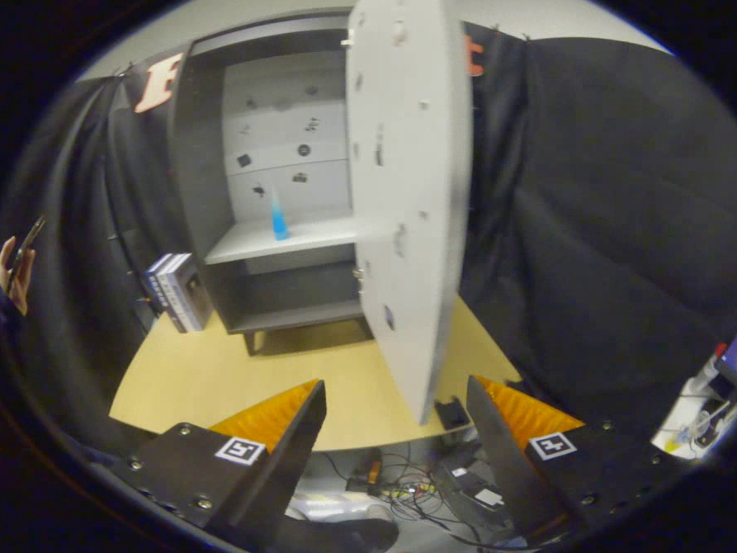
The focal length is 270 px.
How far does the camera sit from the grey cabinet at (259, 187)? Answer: The grey cabinet at (259, 187) sits about 26.8 in away.
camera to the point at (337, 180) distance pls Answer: I'd say 28.2 in.
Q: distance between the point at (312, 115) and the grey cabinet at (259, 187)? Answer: Just about 10.8 in.
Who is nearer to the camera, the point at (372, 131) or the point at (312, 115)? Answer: The closer one is the point at (372, 131).
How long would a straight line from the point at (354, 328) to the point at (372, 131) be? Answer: Looks like 21.8 in.
